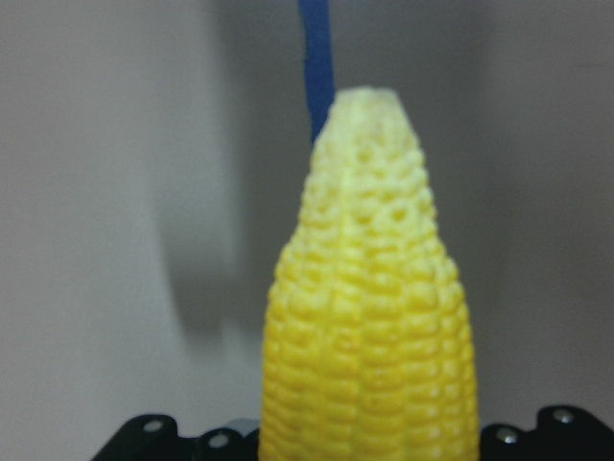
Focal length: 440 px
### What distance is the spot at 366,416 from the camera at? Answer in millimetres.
approximately 105 mm

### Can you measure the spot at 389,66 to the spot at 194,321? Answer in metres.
approximately 0.118 m

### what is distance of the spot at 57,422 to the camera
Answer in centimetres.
approximately 18.2 cm

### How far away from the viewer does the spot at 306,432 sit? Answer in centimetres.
approximately 10.8 cm

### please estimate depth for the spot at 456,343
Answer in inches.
approximately 4.4 in

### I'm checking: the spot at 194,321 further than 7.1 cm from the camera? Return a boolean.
true

